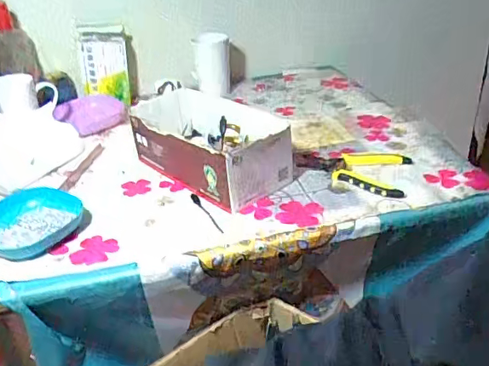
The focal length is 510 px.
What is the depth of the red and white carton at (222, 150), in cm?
81.0
